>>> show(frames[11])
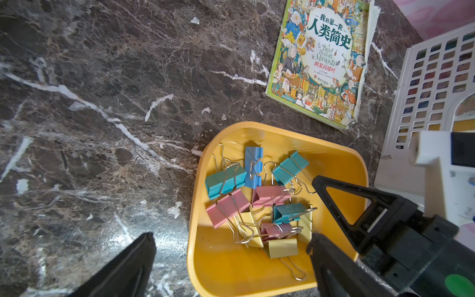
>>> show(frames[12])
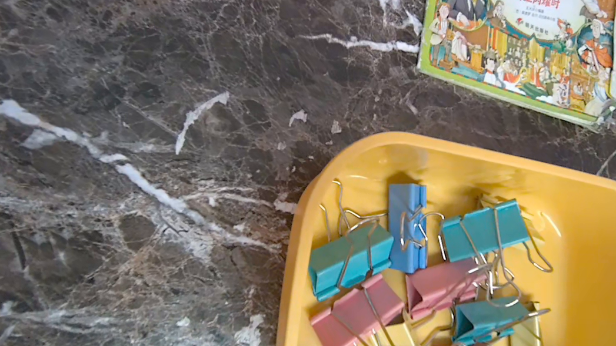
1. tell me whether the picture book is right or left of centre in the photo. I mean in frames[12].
Right
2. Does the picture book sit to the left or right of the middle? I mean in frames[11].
Right
